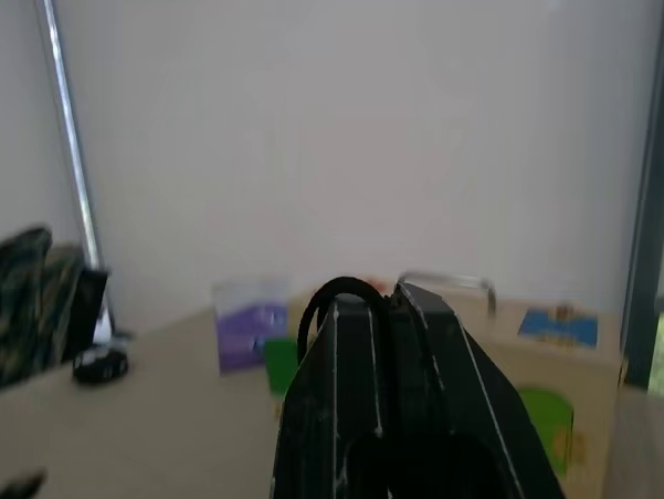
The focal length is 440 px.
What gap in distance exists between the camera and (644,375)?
0.558m

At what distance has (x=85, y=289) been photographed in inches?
34.47

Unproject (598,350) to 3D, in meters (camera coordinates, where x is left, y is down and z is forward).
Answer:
(-0.197, 0.075, 0.317)

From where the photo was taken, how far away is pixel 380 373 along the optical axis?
0.067 m

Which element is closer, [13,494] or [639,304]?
[13,494]

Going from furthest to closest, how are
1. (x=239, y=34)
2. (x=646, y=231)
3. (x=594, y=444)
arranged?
(x=239, y=34) → (x=646, y=231) → (x=594, y=444)

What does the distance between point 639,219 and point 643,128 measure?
0.112m

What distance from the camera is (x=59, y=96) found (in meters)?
1.130

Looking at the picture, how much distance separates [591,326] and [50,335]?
0.949m

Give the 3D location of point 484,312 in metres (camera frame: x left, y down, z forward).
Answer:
(-0.135, 0.056, 0.383)

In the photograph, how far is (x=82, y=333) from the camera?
0.850 meters

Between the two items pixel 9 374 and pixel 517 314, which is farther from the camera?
pixel 9 374

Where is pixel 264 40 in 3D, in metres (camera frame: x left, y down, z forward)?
(0.121, -0.377, 0.783)

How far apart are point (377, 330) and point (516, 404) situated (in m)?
0.024

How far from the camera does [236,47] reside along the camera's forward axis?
81.2cm

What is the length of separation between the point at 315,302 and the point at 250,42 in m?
0.802

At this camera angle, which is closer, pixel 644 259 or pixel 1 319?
pixel 644 259

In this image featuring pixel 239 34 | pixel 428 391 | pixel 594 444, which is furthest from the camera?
pixel 239 34

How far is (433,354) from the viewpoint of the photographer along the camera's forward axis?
2.64 inches

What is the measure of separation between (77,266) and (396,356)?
972 mm

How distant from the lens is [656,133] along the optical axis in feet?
1.700

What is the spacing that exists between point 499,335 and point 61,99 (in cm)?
124.6

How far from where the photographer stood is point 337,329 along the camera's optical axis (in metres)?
0.073
